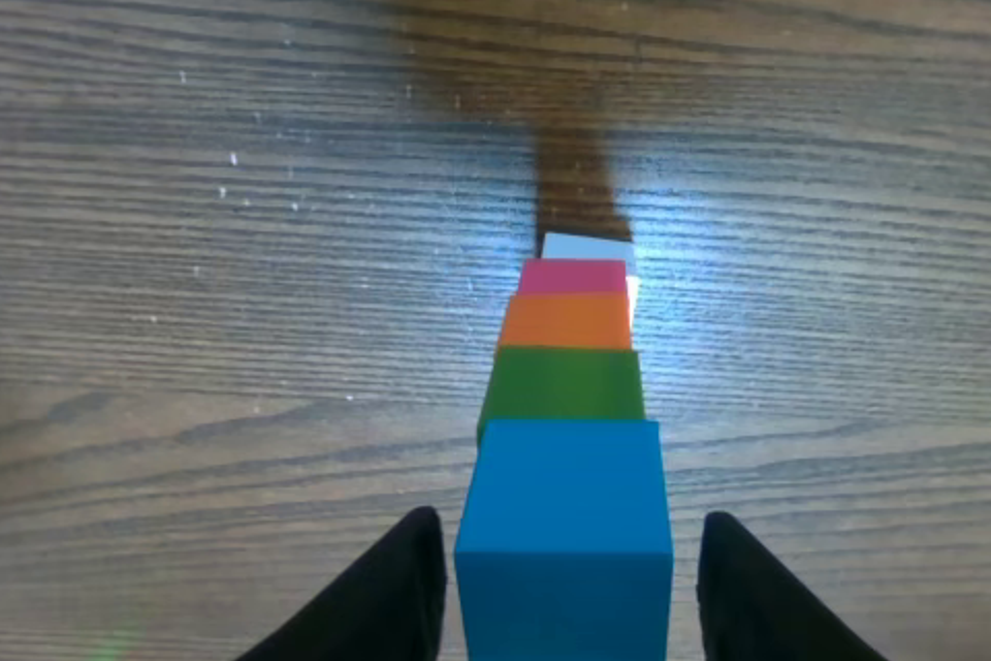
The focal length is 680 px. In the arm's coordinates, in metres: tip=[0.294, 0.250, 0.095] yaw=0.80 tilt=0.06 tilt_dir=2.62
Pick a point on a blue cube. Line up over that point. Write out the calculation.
Blue cube: at (560, 575)
Where the gripper would land: (575, 542)
Gap right in the image ≈ -0.001 m
Gap up in the image ≈ 0.011 m (as if seen from straight overhead; perspective puts the point's pixel below the landing spot)
Image right, in the arm's axes = (cos(yaw), sin(yaw)) = (cos(0.80), sin(0.80)) = (0.697, 0.717)
Image up, in the arm's axes = (-sin(yaw), cos(yaw)) = (-0.717, 0.697)
Move = gap right × image right + gap up × image up = -0.001 × (0.697, 0.717) + 0.011 × (-0.717, 0.697) = (-0.009, 0.007) m
Target = tip + move = (0.294, 0.250) + (-0.009, 0.007) = (0.285, 0.257) m
Distance to move = √((-0.009)² + 0.007²) = 0.011 m
Lined up before the move (within 0.02 m)? 0.011 < 0.02, so yes
